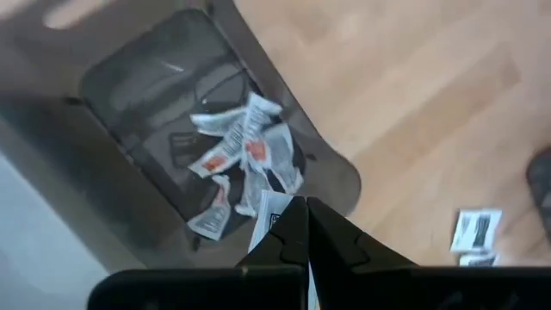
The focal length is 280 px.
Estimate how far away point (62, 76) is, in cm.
20.5
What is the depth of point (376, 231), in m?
0.283
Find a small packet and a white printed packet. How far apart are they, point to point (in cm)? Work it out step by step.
Small packet: at (213, 124), depth: about 22.2 cm
White printed packet: at (471, 259), depth: about 31.3 cm
Difference across the image: about 30.6 cm
Depth difference = 31.3 - 22.2 = 9.1 cm
Distance = sqrt(difference across the image^2 + depth difference^2) = sqrt(30.6^2 + 9.1^2) = 31.9 cm
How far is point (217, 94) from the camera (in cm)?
23.2
